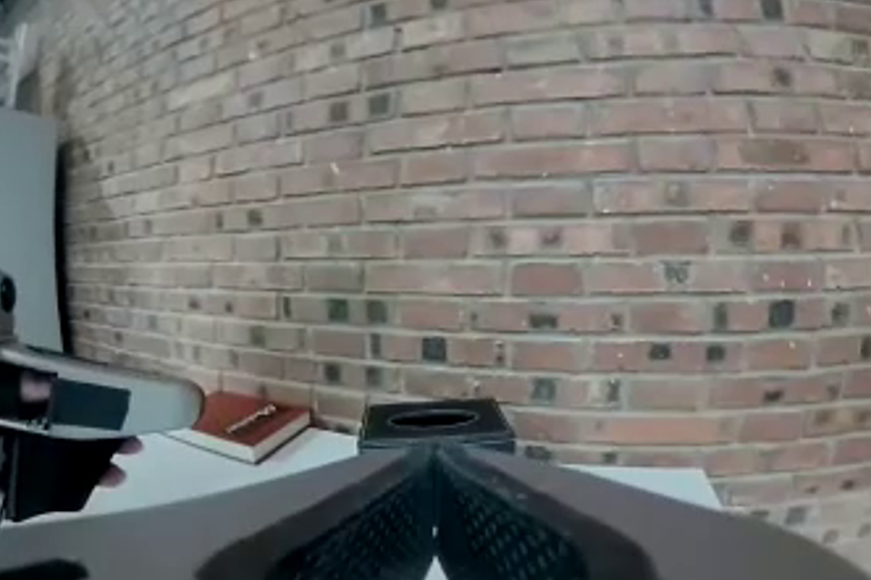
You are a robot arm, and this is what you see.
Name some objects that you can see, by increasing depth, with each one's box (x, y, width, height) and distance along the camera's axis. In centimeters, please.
1. black tissue box: [359, 399, 158, 52], 51.0 cm
2. red book: [171, 391, 139, 74], 58.9 cm

